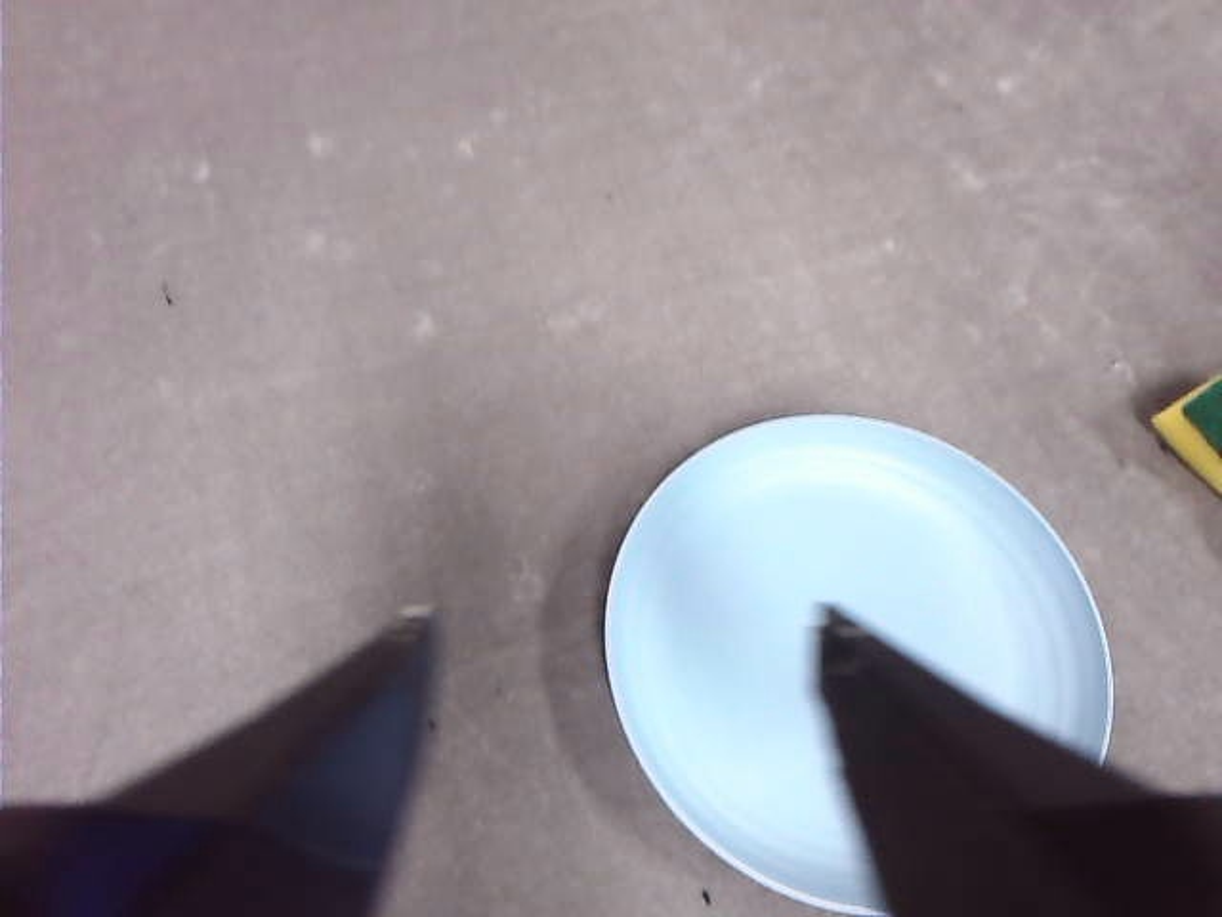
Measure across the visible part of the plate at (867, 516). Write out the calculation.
True size ≈ 20.0 cm
Edges: (649, 775), (1036, 512)
Size in pixels = sqrt((1036 - 649)^2 + (775 - 512)^2) = 468 px
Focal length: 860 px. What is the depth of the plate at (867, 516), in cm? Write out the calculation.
Depth = focal length * true size / size in pixels = 860 * 20.0 / 468 = 36.8 cm
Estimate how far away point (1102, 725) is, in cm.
33.7
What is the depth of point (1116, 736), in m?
0.356
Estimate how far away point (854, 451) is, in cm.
39.8
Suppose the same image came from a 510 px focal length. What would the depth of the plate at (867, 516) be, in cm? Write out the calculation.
Depth = focal length * true size / size in pixels = 510 * 20.0 / 468 = 21.8 cm
